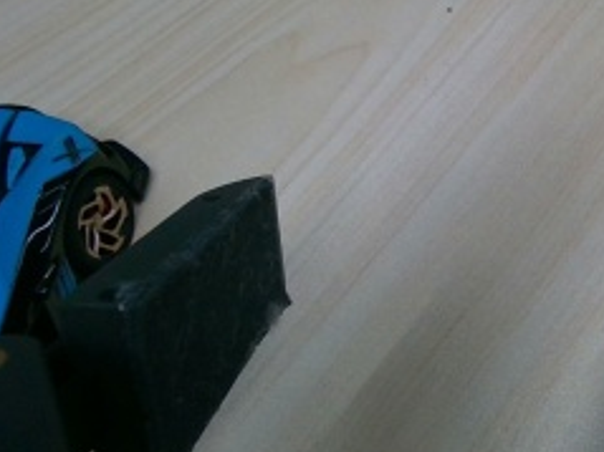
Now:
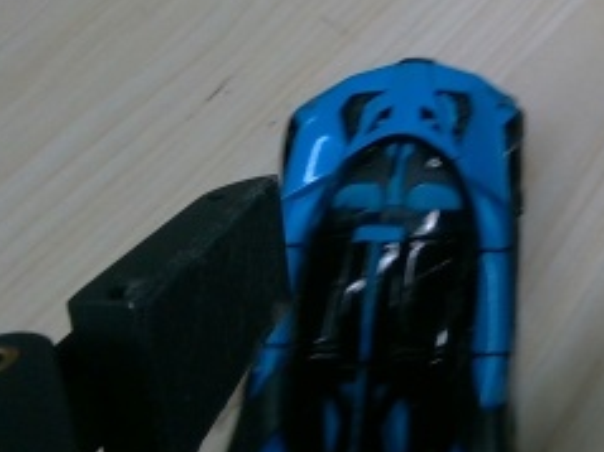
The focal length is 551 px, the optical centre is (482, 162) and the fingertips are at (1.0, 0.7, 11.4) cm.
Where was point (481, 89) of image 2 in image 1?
[61, 138]
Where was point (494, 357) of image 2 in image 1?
out of view
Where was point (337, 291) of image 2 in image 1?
out of view
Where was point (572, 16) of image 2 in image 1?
[247, 60]
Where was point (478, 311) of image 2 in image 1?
out of view
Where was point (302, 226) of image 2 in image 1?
out of view
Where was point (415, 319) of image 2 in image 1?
out of view
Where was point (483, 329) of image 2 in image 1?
out of view
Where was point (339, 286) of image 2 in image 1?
out of view
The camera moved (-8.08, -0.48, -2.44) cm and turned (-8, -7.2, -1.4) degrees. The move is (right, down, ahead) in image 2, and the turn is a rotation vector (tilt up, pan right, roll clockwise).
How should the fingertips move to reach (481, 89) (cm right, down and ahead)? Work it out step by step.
Same point in image 1: (61, 138)
Lens distortion: small
With the camera's turn undone = (61, 138) rotated by (8, 7.2, 1.4) degrees = (157, 56)
Shift in x = 157 − 481 = -324 px
Pixels from centre = 157 − 482 = -325 px
Depth = (focal length × move right − pixels from centre × move ahead) ÷ shift = (551 × (-8.08) − (-325) × (-2.44)) ÷ (-324) = (-4452.08 − 793) ÷ (-324) = -5245.08 ÷ (-324) = 16.2 cm
Right of the camera = (x − centre x) × depth ÷ focal length = (481 − 482) × 16.2 ÷ 551 = 0.0 cm
Down from the camera = (y − centre y) × depth ÷ focal length = (89 − 162) × 16.2 ÷ 551 = -2.1 cm
Offset = (right, down, depth) − fingertips = (0.0, -2.1, 16.2) − (1.0, 0.7, 11.4) = (-1.0, -2.8, 4.8) cm
Would closing now pinch that exact spot? no
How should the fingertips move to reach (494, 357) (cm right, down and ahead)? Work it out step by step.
Same point in image 1: out of view, so can't triangulate
Depth by eye ≈ 12.5 cm
Right of the camera = (x − centre x) × depth ÷ focal length = (494 − 482) × 12.5 ÷ 551 = 0.3 cm
Down from the camera = (y − centre y) × depth ÷ focal length = (357 − 162) × 12.5 ÷ 551 = 4.4 cm
Offset = (right, down, depth) − fingertips = (0.3, 4.4, 12.5) − (1.0, 0.7, 11.4) = (-0.7, 3.7, 1.1) cm
Would closing now pinch that exact spot? no
